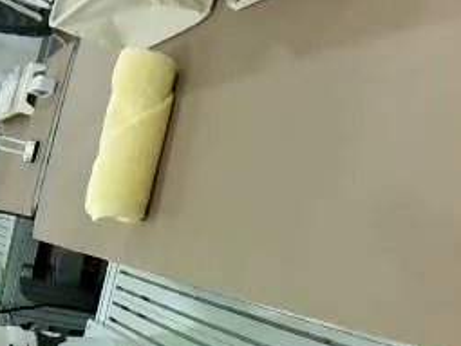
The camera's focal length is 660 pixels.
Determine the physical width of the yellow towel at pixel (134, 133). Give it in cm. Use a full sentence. The real-world width of the yellow towel at pixel (134, 133) is close to 7.8 centimeters.
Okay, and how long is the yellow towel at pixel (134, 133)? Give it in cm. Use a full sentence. The true length of the yellow towel at pixel (134, 133), not its pixel size, is 21.2 centimeters.
